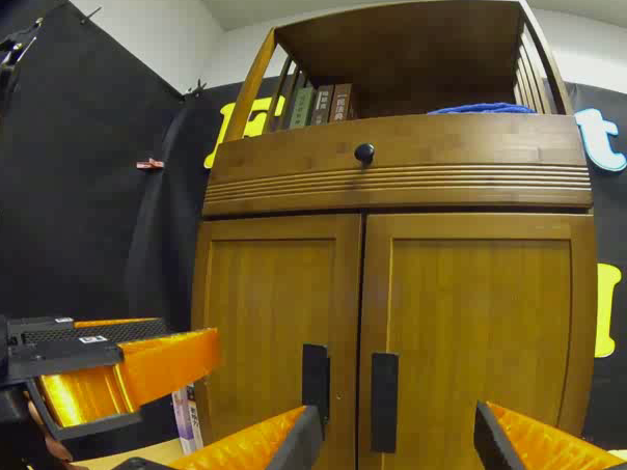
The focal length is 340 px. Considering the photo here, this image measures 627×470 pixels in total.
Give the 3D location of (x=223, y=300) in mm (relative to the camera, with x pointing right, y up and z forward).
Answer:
(-131, -101, 453)

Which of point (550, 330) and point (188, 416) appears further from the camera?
point (188, 416)

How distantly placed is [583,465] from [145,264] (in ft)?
3.638

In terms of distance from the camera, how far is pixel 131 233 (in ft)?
3.143

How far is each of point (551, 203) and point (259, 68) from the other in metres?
0.646

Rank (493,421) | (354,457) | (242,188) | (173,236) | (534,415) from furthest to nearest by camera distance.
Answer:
1. (173,236)
2. (242,188)
3. (354,457)
4. (534,415)
5. (493,421)

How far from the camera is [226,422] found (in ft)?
1.385

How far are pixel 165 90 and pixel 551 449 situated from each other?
4.614 feet

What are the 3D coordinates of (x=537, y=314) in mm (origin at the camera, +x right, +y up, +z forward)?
(229, -94, 279)

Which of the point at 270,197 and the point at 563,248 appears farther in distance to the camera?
the point at 270,197

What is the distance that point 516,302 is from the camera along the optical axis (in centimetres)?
29.3

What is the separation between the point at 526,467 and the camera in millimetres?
64

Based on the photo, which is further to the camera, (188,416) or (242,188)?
(188,416)

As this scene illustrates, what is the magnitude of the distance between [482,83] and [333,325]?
2.557ft

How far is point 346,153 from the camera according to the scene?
1.420 feet

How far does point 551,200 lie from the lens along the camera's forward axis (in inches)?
11.72

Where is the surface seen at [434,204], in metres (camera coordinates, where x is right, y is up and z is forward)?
(0.137, 0.041, 0.361)

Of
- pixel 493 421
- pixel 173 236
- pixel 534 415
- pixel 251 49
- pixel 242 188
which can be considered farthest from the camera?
pixel 251 49

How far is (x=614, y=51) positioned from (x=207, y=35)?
2.032m

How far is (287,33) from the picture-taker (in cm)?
68.0

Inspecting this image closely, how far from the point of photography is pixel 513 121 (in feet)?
1.133

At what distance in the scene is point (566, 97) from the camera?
13.13 inches

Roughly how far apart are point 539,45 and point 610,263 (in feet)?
2.434
